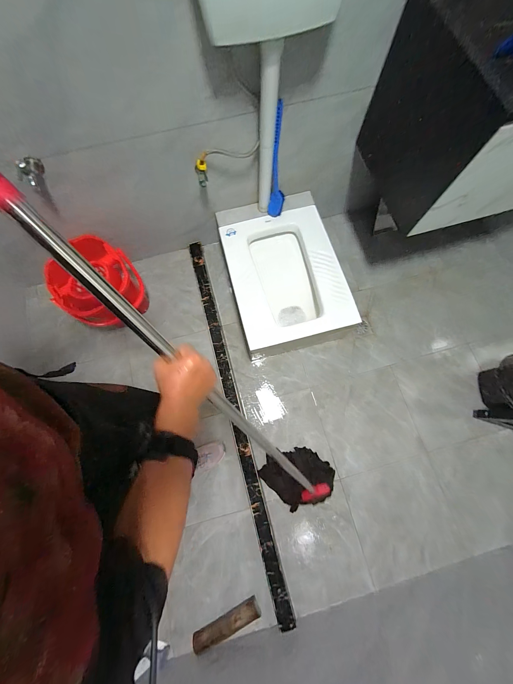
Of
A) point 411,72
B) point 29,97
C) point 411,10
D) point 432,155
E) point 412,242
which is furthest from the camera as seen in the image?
point 412,242

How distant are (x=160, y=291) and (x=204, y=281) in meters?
0.230

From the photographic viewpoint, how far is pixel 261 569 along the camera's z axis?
3.250 ft

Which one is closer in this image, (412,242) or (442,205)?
(442,205)

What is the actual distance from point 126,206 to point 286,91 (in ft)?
2.306

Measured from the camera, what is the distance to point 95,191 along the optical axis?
0.920 metres

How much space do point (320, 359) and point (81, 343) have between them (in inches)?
45.36

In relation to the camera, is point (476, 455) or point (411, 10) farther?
point (476, 455)

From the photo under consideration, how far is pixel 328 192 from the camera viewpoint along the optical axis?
1.238 metres

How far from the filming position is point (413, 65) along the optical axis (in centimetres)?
83.8

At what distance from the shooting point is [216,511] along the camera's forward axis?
1041mm

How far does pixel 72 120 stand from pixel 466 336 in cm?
178.6

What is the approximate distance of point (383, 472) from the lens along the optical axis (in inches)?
41.76

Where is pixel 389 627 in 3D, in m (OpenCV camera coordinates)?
(0.470, 1.009, 0.879)

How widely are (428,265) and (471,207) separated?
522 millimetres

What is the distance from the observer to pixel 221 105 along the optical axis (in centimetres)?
74.5

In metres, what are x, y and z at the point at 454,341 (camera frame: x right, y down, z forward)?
(0.988, -0.001, 1.243)

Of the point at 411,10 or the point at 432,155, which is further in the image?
the point at 432,155

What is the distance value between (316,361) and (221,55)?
106.5cm

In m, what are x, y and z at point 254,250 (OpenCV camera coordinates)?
(-0.009, -0.448, 1.213)

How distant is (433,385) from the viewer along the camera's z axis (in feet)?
4.018

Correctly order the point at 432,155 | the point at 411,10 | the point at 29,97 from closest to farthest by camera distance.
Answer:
the point at 29,97 → the point at 411,10 → the point at 432,155

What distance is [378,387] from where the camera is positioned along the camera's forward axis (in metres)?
1.166
